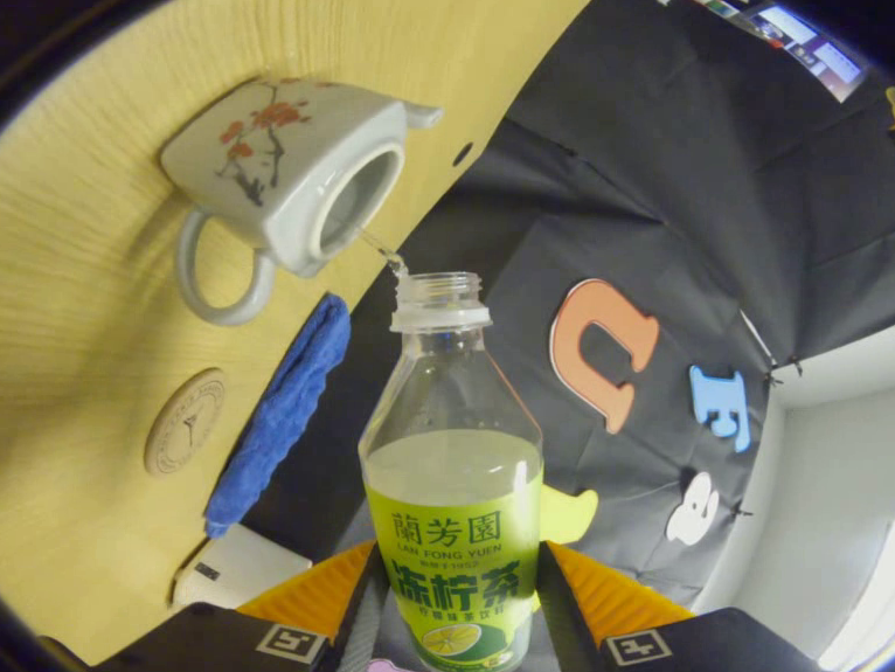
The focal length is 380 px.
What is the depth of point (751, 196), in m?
0.62
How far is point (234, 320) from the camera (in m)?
0.08
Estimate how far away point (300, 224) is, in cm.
7.5
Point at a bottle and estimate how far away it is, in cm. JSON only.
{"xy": [452, 440], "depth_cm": 10.6}
